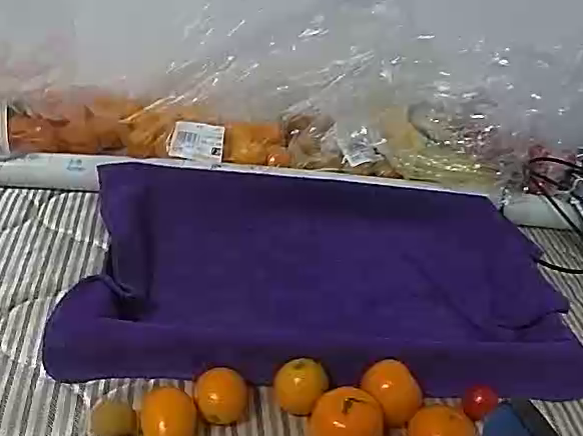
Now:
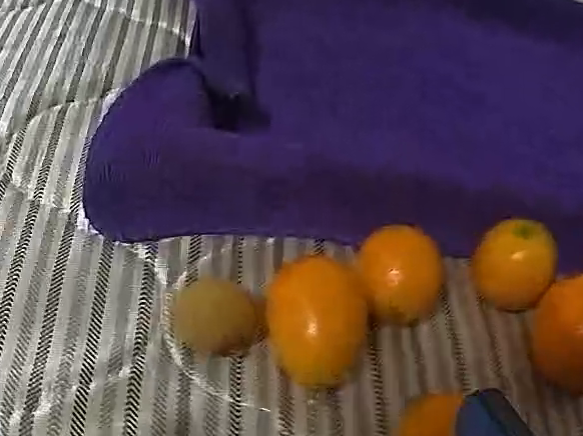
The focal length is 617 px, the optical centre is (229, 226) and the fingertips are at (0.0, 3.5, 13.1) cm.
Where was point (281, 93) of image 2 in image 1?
[169, 291]
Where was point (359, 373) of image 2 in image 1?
out of view
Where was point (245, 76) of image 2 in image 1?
[144, 281]
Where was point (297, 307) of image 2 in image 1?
[154, 414]
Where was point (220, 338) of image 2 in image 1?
[117, 433]
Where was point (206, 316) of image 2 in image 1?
[109, 422]
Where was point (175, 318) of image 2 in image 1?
[93, 423]
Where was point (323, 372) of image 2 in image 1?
out of view
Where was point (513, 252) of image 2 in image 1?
[294, 378]
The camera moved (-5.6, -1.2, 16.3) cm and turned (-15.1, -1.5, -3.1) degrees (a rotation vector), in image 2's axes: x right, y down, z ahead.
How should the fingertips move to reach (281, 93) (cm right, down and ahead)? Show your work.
In image 1: (169, 291)
Lens distortion: small
With the camera's turn undone = (169, 291) rotated by (15.1, 1.5, 3.1) degrees = (186, 124)
Disparity in x = 186 − 281 = -95 px
Pixels from centre = 186 − 229 = -43 px
Depth = (focal length × move right − pixels from centre × move ahead) ÷ disparity = (617 × (-5.6) − (-43) × 16.3) ÷ (-95) = (-3455.2 − (-700.9)) ÷ (-95) = -2754.3 ÷ (-95) = 29.0 cm
Right of the camera = (x − centre x) × depth ÷ focal length = (281 − 229) × 29.0 ÷ 617 = 2.4 cm
Down from the camera = (y − centre y) × depth ÷ focal length = (93 − 226) × 29.0 ÷ 617 = -6.3 cm
Offset = (right, down, depth) − fingertips = (2.4, -6.3, 29.0) − (0.0, 3.5, 13.1) = (2.4, -9.8, 15.9) cm
Between the fingers? no
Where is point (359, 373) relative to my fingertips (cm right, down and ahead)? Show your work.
In image 1: out of view, so can't triangulate
Depth by eye ≈ 19.8 cm
Right of the camera ≈ 4.3 cm
Down from the camera ≈ 4.9 cm
Offset = (right, down, depth) − fingertips = (4.3, 4.9, 19.8) − (0.0, 3.5, 13.1) = (4.3, 1.4, 6.7) cm
Between the fingers? no
